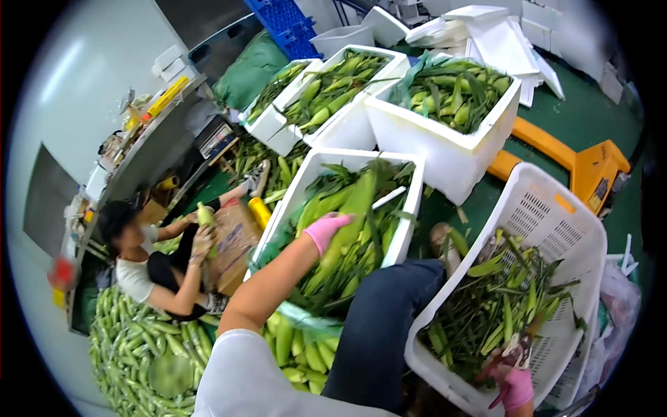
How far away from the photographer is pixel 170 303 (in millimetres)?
619

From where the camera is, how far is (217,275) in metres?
0.836

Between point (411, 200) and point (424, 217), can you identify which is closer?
point (411, 200)

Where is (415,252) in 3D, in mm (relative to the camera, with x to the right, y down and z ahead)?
(346, 191, 802)

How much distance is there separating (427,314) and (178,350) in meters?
1.280

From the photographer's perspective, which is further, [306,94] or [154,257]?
[306,94]

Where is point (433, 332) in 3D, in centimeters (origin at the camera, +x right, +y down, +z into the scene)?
(33.7, 41.7, 54.9)

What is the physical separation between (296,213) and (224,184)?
3.729 ft

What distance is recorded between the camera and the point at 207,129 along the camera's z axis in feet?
5.430

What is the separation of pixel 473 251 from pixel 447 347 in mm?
368

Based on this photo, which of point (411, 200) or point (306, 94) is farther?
point (306, 94)

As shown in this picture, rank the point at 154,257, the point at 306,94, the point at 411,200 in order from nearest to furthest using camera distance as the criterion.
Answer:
1. the point at 411,200
2. the point at 154,257
3. the point at 306,94

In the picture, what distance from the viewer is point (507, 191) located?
0.452 metres

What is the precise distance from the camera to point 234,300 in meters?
0.336

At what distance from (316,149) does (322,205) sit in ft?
0.748

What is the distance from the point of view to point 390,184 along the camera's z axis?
66.8 centimetres

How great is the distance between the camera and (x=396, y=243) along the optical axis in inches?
21.45

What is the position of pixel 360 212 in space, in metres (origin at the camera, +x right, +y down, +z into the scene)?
(0.075, 0.018, 0.537)

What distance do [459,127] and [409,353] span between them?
1.945 feet

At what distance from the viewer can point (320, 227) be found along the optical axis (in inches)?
18.22

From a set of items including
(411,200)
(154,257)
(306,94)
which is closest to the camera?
(411,200)

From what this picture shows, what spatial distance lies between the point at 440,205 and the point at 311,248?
2.301ft

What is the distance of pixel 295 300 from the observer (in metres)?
0.579
